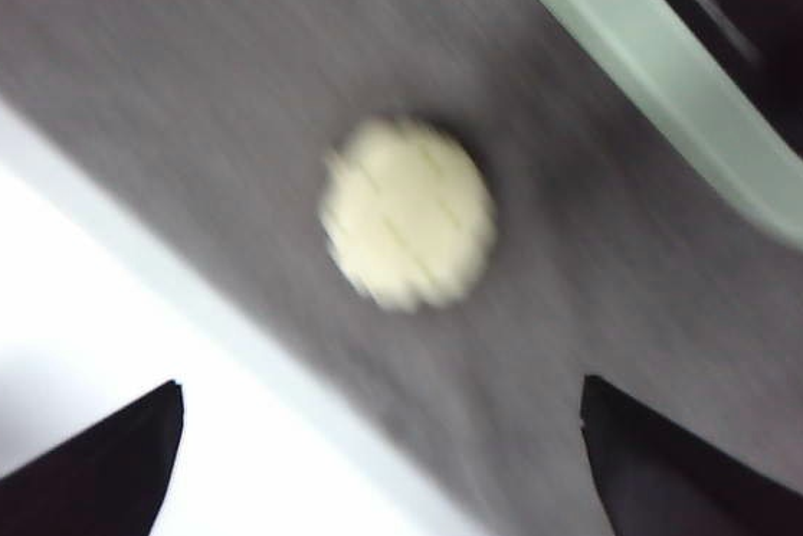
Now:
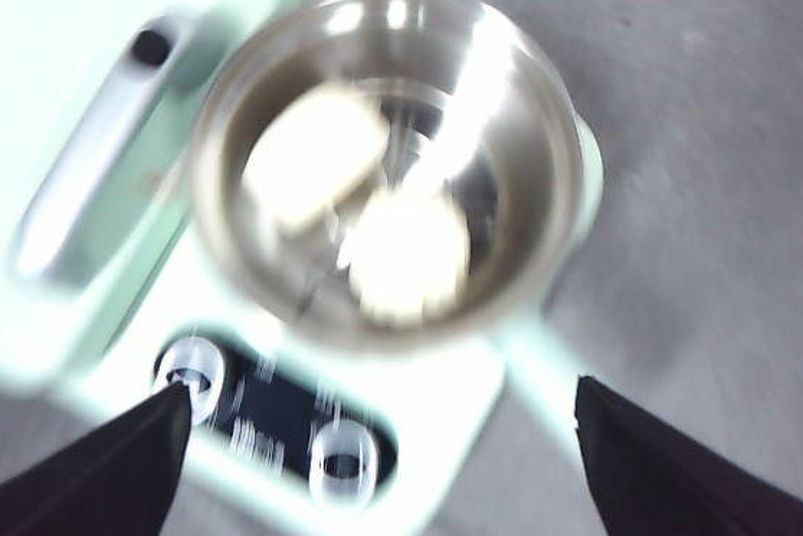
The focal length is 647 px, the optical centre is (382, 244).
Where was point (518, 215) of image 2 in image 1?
out of view
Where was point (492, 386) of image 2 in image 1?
out of view
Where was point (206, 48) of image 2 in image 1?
out of view
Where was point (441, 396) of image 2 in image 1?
out of view
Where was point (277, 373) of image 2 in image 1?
out of view
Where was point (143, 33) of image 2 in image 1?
out of view
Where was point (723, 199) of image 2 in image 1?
out of view
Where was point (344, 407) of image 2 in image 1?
out of view
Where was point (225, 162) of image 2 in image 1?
out of view
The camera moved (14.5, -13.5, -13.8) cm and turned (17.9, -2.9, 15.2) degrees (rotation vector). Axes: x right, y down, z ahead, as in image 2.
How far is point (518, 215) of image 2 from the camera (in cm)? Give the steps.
In image 1: out of view, so can't triangulate
Estimated depth ≈ 27.0 cm
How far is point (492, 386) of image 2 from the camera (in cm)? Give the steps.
In image 1: out of view, so can't triangulate
Estimated depth ≈ 32.4 cm
